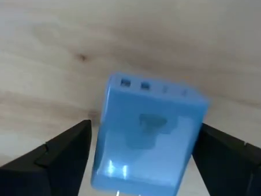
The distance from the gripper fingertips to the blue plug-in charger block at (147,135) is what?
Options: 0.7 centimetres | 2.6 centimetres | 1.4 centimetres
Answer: 2.6 centimetres
